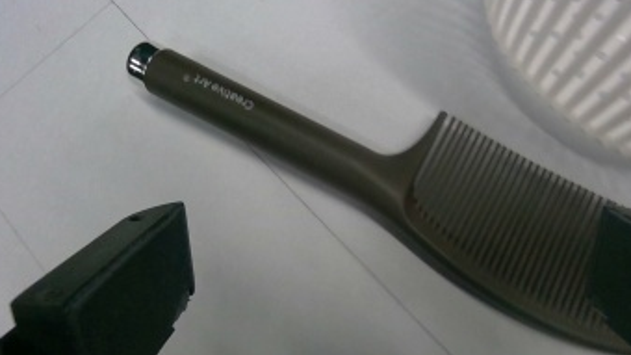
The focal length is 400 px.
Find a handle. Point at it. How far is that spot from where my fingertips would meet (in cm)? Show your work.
Where the fingertips would meet: pixel (382, 220), depth ≈ 11.2 cm
Handle: pixel (242, 112), depth ≈ 14.3 cm
Forward = object depth - fingertip depth = 14.3 - 11.2 = 3.1 cm
Right of the fingertips ≈ -4.7 cm
Down from the fingertips ≈ -3.6 cm
Total distance = √(forward² + right² + down²) = √(3.1² + (-4.7)² + (-3.6)²) = 6.7 cm
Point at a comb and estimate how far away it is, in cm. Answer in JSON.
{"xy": [496, 220], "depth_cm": 13.8}
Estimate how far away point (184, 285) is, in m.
0.087
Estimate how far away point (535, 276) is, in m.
0.133
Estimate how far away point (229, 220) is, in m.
0.154
